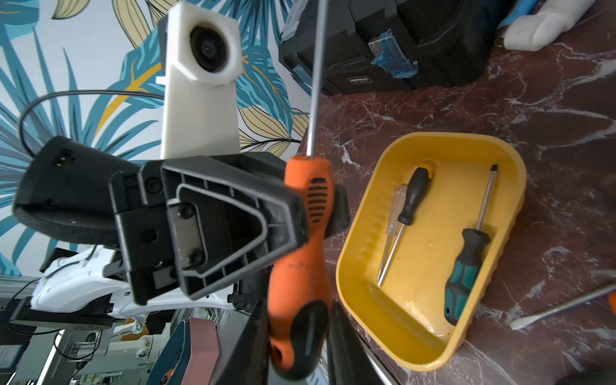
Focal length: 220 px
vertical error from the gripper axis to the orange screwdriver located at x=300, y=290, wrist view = up by 2.5 cm
